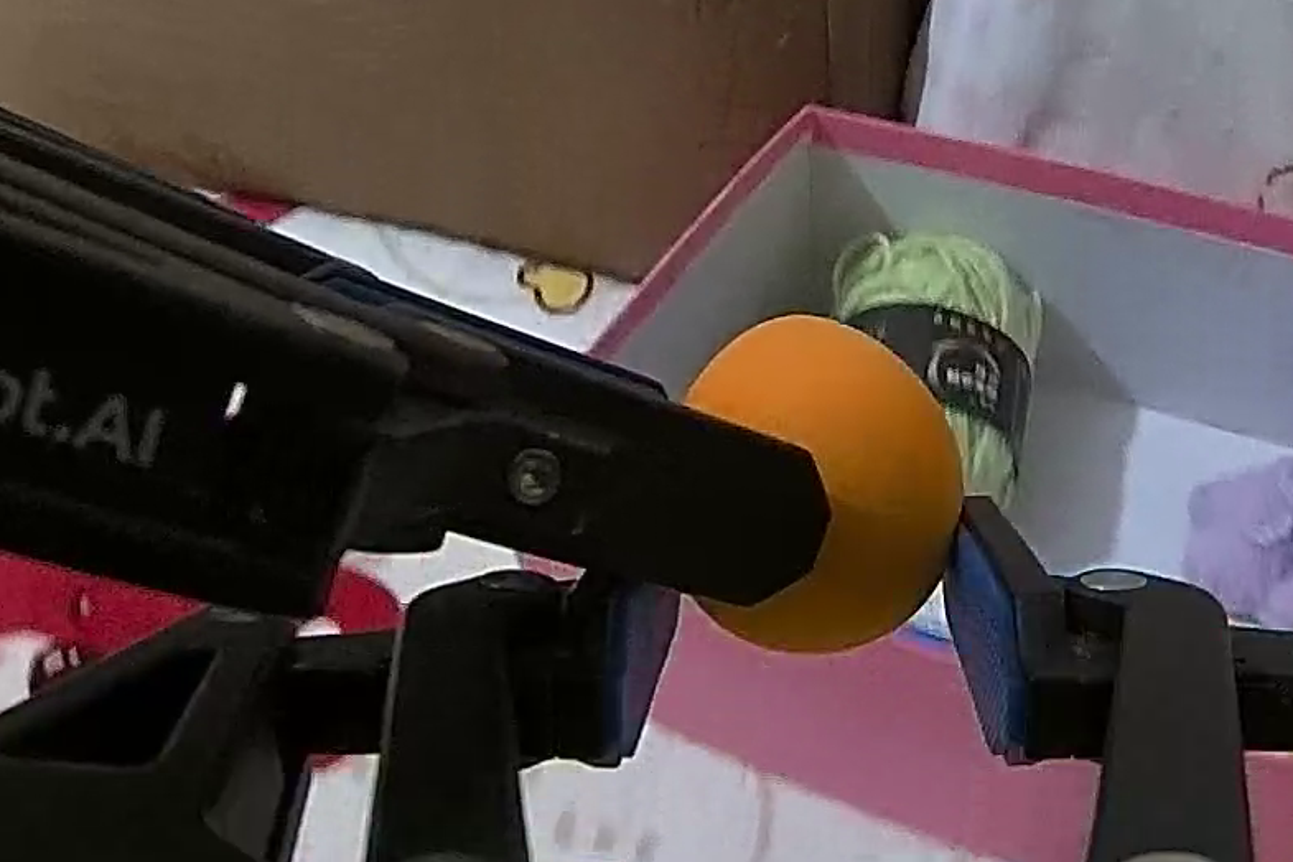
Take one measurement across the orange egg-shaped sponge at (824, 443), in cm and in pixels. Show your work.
Actual span ≈ 3.9 cm
Edge pixels: (815, 317), (840, 648)
Apparent span = √((840 − 815)² + (648 − 317)²) = 332 px
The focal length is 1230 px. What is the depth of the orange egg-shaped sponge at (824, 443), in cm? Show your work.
Distance from the camera = focal length × actual span ÷ apparent span = 1230 × 3.9 ÷ 332 = 14.4 cm
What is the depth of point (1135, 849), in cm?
6.1
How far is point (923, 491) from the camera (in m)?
0.14
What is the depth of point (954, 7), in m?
0.46
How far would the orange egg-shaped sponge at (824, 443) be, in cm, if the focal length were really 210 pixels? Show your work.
Distance from the camera = focal length × actual span ÷ apparent span = 210 × 3.9 ÷ 332 = 2.5 cm
